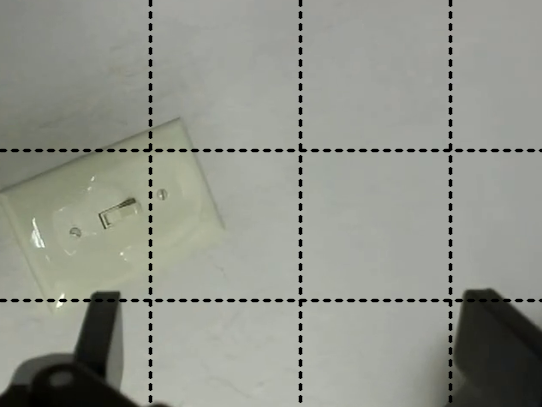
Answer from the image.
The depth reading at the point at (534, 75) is 53.7 cm.
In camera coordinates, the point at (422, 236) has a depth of 49.1 cm.
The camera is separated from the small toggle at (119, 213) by 37.9 cm.
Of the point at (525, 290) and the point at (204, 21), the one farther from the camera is the point at (525, 290).
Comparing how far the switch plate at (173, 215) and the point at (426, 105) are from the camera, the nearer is the switch plate at (173, 215).
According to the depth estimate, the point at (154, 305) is 39.1 cm from the camera.
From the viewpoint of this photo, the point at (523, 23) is 53.1 cm away.
